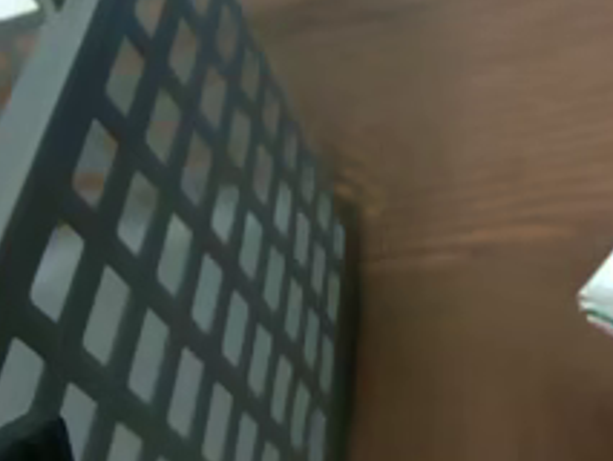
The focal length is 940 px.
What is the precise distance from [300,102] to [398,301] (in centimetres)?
18.9

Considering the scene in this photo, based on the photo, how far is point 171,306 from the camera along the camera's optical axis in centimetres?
30.3

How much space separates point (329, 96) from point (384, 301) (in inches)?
6.86

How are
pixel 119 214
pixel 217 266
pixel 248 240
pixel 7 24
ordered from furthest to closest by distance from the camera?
pixel 7 24, pixel 248 240, pixel 217 266, pixel 119 214

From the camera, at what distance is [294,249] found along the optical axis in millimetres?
415

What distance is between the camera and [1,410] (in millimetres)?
226

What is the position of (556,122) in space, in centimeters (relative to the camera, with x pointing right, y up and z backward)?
(14.3, 6.1, -51.9)

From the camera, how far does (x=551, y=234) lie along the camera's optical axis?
0.476 m

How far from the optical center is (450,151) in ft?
1.777

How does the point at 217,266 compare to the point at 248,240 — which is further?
the point at 248,240

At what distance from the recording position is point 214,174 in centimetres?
33.9

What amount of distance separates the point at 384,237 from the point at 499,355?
0.107m

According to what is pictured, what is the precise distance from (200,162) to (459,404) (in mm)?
184

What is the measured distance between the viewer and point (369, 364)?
480 millimetres

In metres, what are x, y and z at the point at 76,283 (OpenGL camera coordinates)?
(-0.057, -0.013, -0.256)

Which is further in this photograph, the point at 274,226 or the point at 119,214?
the point at 274,226

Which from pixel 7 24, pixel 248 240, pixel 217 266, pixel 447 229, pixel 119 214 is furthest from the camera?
pixel 447 229

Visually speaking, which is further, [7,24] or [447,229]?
[447,229]

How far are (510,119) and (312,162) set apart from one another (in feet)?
0.475

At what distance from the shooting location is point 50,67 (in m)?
0.245

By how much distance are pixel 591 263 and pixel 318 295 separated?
138mm

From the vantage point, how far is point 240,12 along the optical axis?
0.389 meters

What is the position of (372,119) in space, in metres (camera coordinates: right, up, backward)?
(0.042, 0.070, -0.586)
